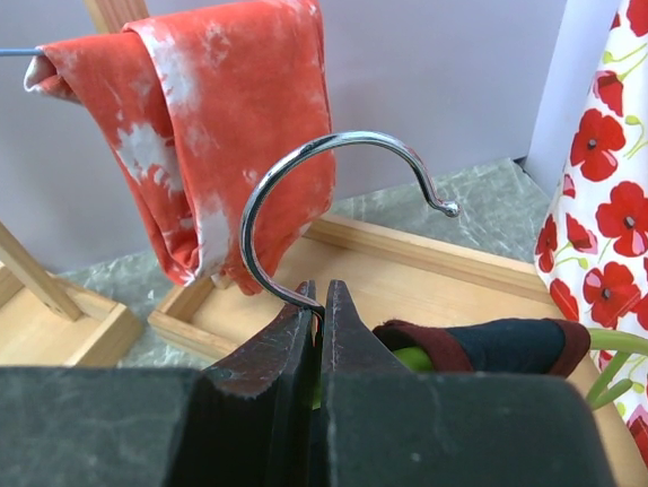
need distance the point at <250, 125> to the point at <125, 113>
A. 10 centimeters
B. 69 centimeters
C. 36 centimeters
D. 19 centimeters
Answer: A
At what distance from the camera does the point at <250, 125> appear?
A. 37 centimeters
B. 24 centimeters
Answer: A
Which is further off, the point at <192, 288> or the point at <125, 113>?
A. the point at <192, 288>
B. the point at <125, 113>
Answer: A
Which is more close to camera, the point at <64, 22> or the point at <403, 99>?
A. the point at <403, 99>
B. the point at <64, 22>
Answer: B
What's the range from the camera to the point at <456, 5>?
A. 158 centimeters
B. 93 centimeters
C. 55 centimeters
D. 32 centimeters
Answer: C
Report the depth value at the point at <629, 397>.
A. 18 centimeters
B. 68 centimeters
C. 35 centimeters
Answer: C
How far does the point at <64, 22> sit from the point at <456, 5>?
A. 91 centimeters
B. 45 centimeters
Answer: B
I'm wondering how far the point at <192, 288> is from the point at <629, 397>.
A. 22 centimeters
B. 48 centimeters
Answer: B
